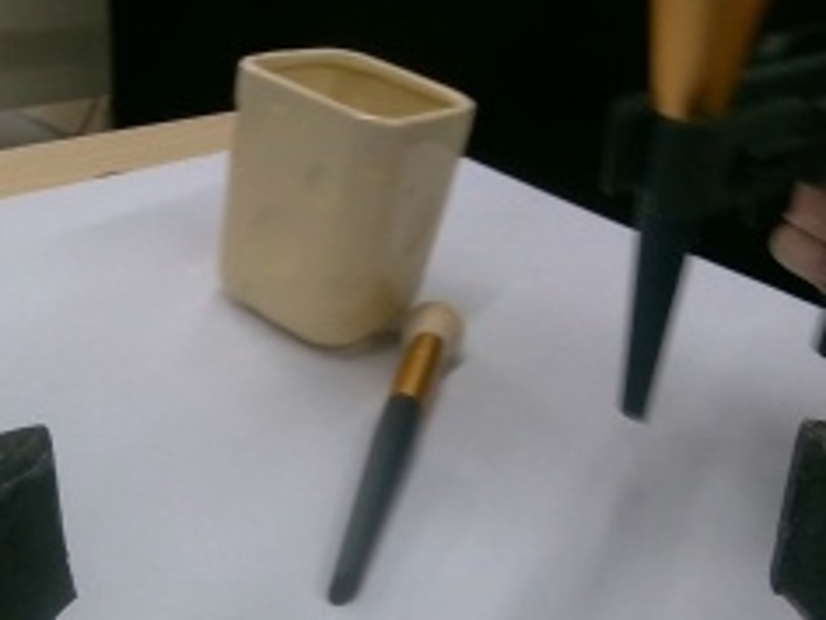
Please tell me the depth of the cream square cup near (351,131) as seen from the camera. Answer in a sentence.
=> From the viewpoint of this photo, the cream square cup near (351,131) is 0.286 m away.
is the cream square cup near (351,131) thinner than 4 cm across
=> no
